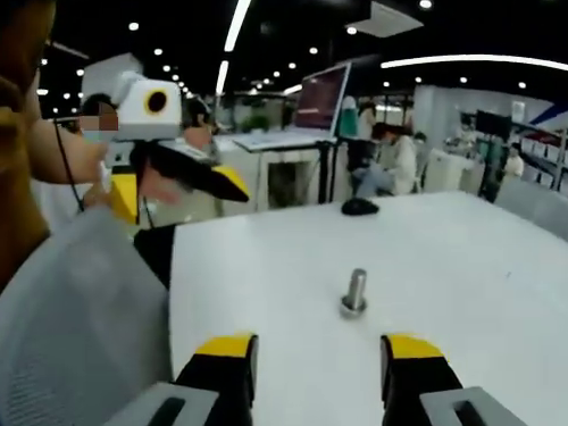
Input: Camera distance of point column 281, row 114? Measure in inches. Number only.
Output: 177.7
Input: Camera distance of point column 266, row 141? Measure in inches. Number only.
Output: 28.7
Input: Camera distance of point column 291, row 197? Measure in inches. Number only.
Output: 104.6
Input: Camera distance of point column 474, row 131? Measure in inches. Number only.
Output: 104.7
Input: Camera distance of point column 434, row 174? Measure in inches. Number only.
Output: 101.6
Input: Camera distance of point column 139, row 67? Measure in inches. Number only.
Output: 125.4
